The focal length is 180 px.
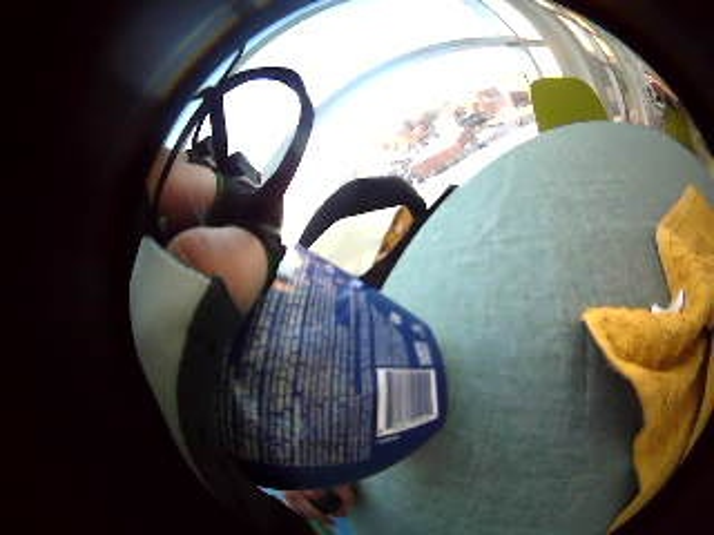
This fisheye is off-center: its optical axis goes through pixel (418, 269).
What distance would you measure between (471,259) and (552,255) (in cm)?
8.9

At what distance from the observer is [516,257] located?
5.91 inches

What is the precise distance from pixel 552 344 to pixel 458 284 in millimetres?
114

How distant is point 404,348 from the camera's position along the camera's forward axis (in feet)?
0.381

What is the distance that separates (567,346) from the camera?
0.078 meters

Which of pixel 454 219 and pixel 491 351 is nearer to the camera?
pixel 491 351

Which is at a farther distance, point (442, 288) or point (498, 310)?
point (442, 288)

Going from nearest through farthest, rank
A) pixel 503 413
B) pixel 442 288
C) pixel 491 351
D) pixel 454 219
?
pixel 503 413 < pixel 491 351 < pixel 442 288 < pixel 454 219

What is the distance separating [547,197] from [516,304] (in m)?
0.127

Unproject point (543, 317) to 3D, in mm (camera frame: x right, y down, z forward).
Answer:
(84, 32, 102)

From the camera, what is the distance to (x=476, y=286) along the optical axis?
0.552 ft

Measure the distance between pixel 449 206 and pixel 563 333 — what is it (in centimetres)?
30.0

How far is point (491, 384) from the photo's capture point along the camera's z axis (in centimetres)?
10.1

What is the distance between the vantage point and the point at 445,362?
5.58 inches

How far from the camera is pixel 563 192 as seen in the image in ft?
0.461

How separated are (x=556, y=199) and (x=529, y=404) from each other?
184 mm

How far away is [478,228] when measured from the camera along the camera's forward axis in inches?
8.72

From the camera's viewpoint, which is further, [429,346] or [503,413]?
[429,346]

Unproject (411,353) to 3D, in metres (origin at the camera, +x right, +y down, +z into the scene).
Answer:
(-0.005, 0.058, 0.118)

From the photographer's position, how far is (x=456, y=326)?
157mm

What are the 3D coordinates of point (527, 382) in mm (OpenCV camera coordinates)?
(67, 69, 85)

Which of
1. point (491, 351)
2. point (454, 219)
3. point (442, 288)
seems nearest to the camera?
point (491, 351)
